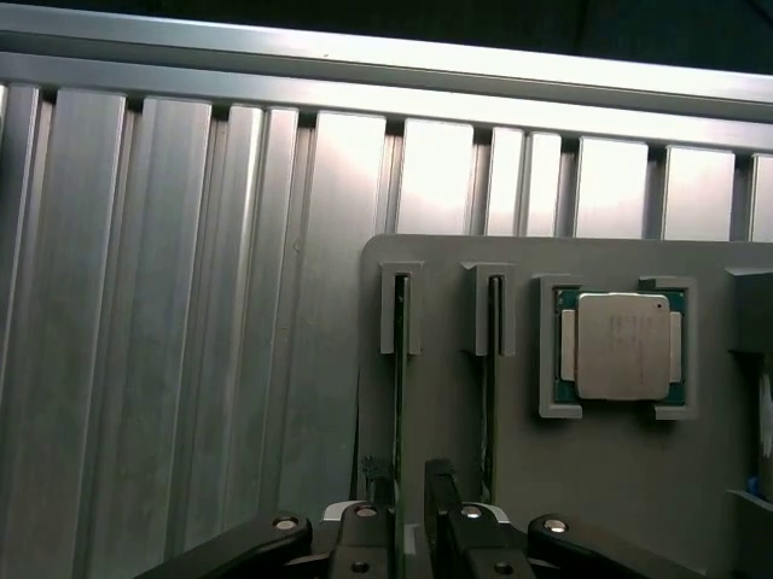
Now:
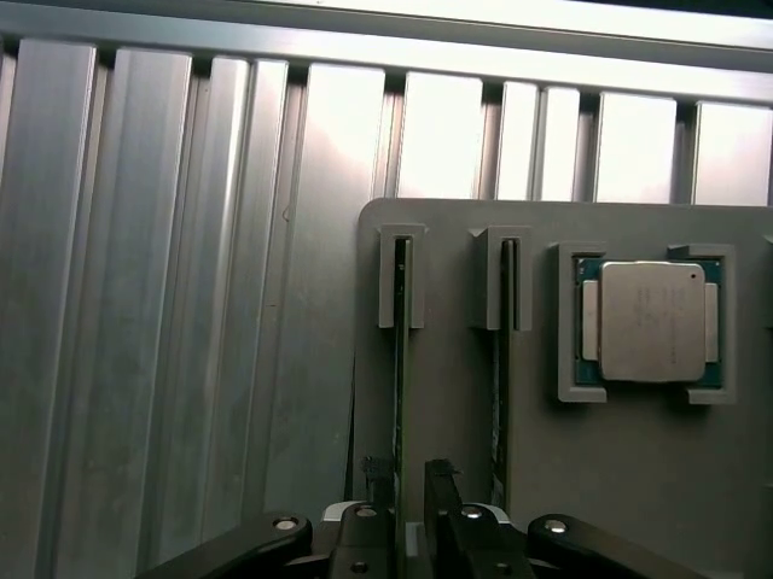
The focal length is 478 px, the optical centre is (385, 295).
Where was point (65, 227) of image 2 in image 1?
[98, 258]
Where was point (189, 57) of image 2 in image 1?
[208, 105]
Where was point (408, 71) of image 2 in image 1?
[407, 118]
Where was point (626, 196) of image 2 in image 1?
[602, 230]
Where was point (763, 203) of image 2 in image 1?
[726, 237]
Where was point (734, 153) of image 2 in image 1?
[700, 192]
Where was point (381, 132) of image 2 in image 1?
[382, 172]
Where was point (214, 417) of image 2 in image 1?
[232, 430]
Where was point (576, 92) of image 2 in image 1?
[558, 136]
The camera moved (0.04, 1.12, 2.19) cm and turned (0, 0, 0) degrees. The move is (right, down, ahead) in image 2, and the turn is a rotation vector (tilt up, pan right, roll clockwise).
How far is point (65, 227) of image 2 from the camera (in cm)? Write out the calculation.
Same point in image 1: (98, 258)
Lens distortion: small
Corrected for the turn = (98, 258) rotated by (0, 0, 0) degrees = (98, 258)
Shift in x = 98 - 65 = 33 px
Pixels from centre = 98 - 385 = -287 px
Depth = (focal length · move right - pixels from centre · move ahead) / shift = (478 · 0.04 - (-287) · 2.19) / 33 = (19.12 - (-628.53)) / 33 = 647.65 / 33 = 19.6 cm
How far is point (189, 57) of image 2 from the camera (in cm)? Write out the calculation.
Same point in image 1: (208, 105)
Lens distortion: small
Corrected for the turn = (208, 105) rotated by (0, 0, 0) degrees = (208, 105)
Shift in y = 105 - 57 = 48 px
Pixels from centre = 105 - 295 = -190 px
Depth = (focal length · move down - pixels from centre · move ahead) / shift = (478 · 1.12 - (-190) · 2.19) / 48 = (535.36 - (-416.1)) / 48 = 951.46 / 48 = 19.8 cm
